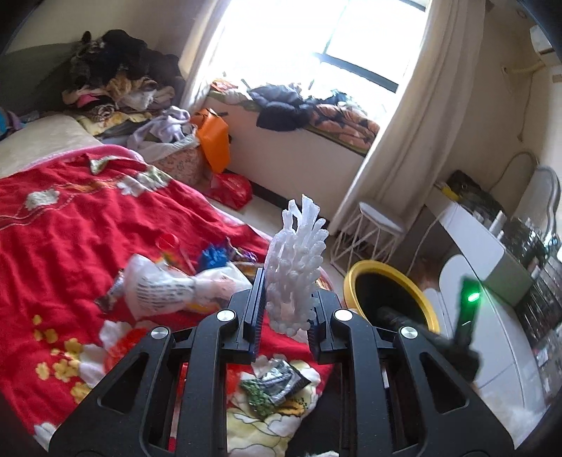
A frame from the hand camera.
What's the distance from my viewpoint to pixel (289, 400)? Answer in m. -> 0.180 m
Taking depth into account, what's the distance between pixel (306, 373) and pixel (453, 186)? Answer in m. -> 1.470 m
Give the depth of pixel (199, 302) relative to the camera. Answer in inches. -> 8.6 in
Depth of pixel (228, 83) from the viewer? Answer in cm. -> 157.8 cm
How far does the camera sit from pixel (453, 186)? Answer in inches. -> 42.8 in
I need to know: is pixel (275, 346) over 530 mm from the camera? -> no
